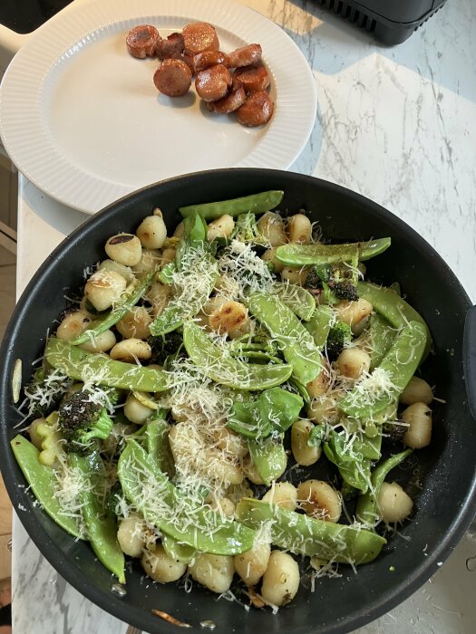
What is the direct line distance between the green pea pod at (312, 533) and the broccoli floret at (83, 419)? Answer in a sentence.
Between the green pea pod at (312, 533) and the broccoli floret at (83, 419), the distance is 15.1 cm.
Guess how far the green pea pod at (312, 533) is from the lens. Answer in a sentence.
The camera sees the green pea pod at (312, 533) at a depth of 53.1 cm.
How far is the broccoli floret at (83, 419) from where the picture was taken? Answer in a sentence.
The distance between the lens and the broccoli floret at (83, 419) is 53.5 cm.
What is the depth value of the spot at (287, 256)? Answer in a sentence.
The spot at (287, 256) lies at roughly 60.2 cm from the camera.
i need the depth for the spot at (419, 311)
Tell me briefly.
The spot at (419, 311) is at a depth of 60.1 cm.
How far off is the spot at (331, 362) from whoever took this picture? Answer in a sentence.
The spot at (331, 362) has a depth from the camera of 59.2 cm.
Determine the distance from the spot at (235, 398) to the spot at (287, 256). Answer in a sentence.
The spot at (235, 398) and the spot at (287, 256) are 10.6 cm apart.
Depth to the spot at (235, 398), please. Tell me briefly.
The spot at (235, 398) is at a depth of 56.1 cm.
